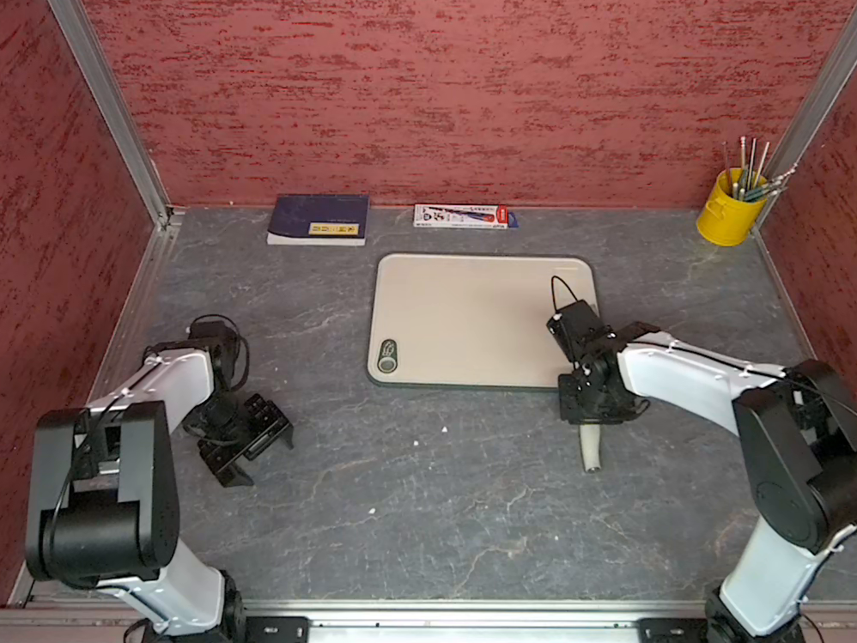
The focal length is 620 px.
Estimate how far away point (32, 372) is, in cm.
87.4
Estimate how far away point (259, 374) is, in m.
1.00
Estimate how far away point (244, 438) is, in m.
0.80
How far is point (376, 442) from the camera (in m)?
0.93
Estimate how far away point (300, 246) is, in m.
1.18
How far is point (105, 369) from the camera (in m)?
1.06
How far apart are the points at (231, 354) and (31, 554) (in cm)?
37.6
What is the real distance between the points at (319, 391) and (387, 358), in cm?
12.0
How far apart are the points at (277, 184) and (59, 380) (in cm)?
51.3
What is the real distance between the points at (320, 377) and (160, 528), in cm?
52.8
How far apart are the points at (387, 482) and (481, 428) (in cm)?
16.2
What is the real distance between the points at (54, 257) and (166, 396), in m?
0.50
